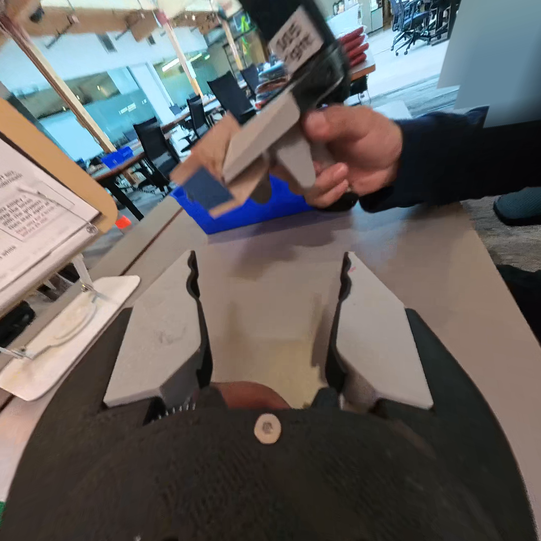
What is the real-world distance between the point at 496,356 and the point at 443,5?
6974mm

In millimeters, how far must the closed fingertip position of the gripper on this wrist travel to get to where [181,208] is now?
591

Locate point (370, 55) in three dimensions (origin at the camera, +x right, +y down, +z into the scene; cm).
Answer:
(68.3, -147.3, 155.6)

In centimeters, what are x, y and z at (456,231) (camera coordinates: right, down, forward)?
(20.6, -4.3, 25.0)

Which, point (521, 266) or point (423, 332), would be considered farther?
point (521, 266)

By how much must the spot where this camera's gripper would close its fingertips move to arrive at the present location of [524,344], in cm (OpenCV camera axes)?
(18.1, 6.7, 0.9)

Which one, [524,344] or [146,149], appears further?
[146,149]

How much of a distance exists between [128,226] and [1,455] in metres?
1.820

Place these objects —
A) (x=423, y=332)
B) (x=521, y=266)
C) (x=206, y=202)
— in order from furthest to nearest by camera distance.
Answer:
(x=521, y=266) → (x=206, y=202) → (x=423, y=332)

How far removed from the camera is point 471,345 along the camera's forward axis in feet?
0.564

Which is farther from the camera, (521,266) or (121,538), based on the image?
(521,266)

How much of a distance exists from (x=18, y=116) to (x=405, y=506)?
1.738 feet

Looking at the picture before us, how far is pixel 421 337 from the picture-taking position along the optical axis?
0.076m

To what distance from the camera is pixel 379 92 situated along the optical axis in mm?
3427

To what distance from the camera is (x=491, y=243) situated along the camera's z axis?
1.062m

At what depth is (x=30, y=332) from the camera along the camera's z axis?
17.76 inches

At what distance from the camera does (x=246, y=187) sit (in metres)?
0.138

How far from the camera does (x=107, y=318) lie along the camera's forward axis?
1.236 ft

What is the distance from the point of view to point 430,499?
4.1cm

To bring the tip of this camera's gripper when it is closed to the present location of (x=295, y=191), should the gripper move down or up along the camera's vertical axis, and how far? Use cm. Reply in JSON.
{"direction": "up", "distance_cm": 6.3}

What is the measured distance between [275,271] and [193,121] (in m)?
3.962

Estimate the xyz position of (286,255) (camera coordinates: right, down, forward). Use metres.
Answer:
(0.023, -0.021, 0.329)

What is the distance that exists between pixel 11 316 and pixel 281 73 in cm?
226.1

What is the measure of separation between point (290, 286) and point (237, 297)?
2.87 inches

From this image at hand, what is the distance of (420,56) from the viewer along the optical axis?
159.25 inches

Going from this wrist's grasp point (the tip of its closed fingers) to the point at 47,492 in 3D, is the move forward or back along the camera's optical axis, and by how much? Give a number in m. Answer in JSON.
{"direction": "back", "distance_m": 0.109}

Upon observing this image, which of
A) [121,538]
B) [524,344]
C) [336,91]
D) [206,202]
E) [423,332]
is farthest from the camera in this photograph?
[336,91]
